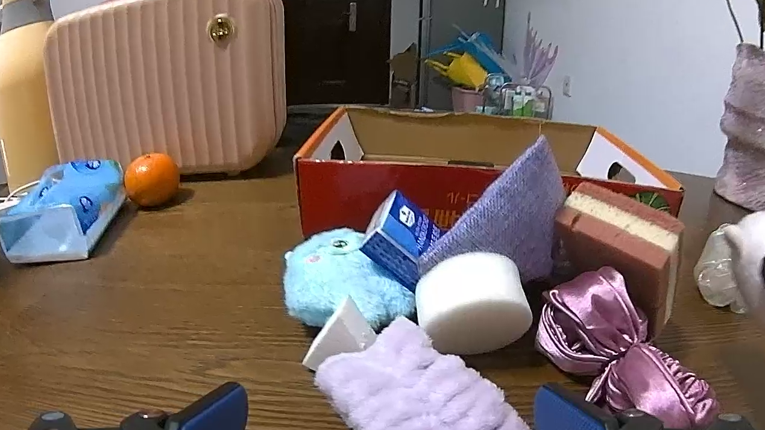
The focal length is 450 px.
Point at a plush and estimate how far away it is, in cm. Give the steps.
Location: (326, 268)
Edges: (284, 276), (393, 279)
Apparent span = √((393 − 284)² + (279 − 276)²) = 109 px
Real span ≈ 6.7 cm
Depth = focal length × real span ÷ apparent span = 450 × 6.7 ÷ 109 = 27.7 cm
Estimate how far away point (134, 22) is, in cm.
38.6
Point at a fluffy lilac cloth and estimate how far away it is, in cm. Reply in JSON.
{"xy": [436, 426], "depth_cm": 16.1}
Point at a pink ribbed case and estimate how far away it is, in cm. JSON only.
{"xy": [145, 73], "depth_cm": 42.0}
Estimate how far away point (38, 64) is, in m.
0.414
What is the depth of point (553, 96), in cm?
189.7
